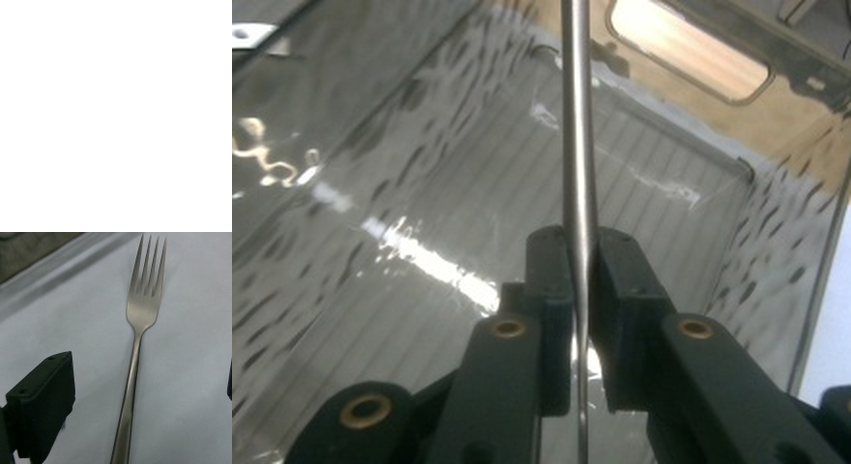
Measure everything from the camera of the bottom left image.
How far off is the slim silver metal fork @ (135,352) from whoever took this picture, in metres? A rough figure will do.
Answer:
0.15 m.
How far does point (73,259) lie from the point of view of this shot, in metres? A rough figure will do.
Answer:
0.17 m.
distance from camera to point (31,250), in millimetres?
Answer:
150 mm.
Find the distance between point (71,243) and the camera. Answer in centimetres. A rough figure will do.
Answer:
17 cm.
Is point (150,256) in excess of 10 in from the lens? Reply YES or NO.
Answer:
NO.
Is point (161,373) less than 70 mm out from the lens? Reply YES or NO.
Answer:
NO.
